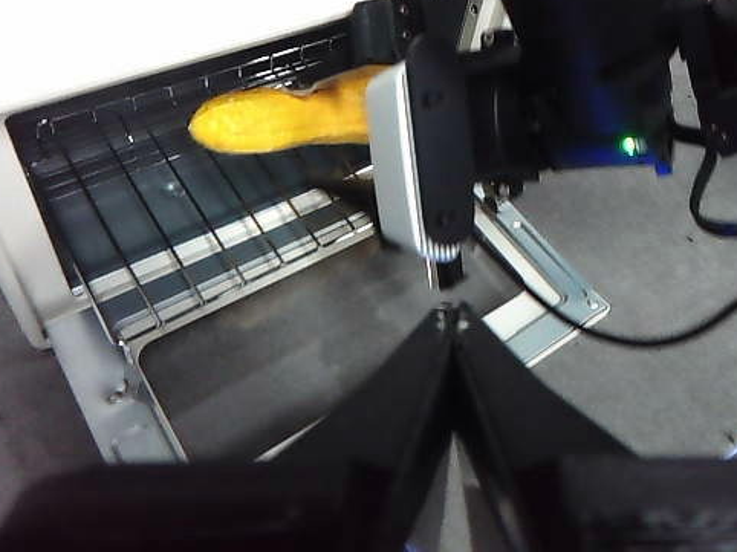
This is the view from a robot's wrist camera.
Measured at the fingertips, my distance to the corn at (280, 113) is twenty-two centimetres.
